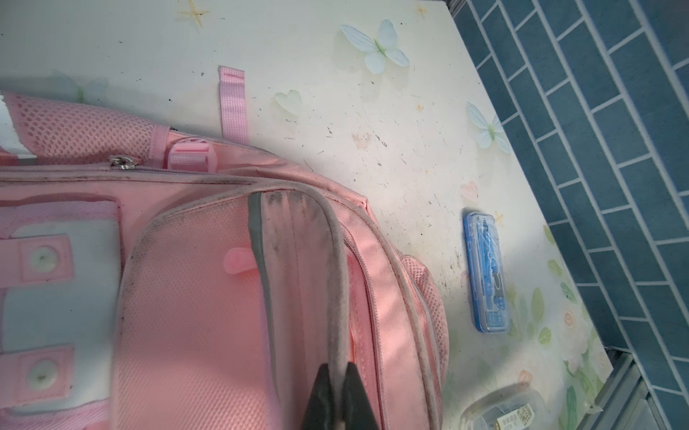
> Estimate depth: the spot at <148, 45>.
about 9.8 inches
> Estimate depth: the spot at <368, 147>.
about 12.8 inches
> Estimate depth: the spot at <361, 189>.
about 12.1 inches
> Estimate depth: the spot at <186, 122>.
about 9.8 inches
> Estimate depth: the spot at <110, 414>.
about 5.3 inches
